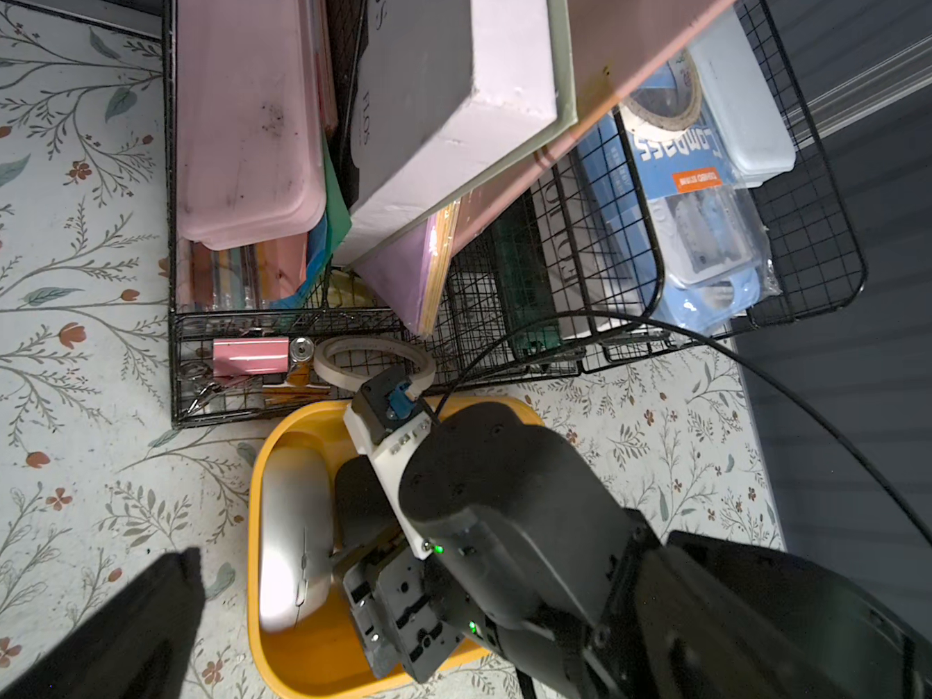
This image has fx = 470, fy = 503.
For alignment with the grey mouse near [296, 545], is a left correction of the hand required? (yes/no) Yes
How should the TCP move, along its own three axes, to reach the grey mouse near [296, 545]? Left 77 mm, down 184 mm and forward 149 mm
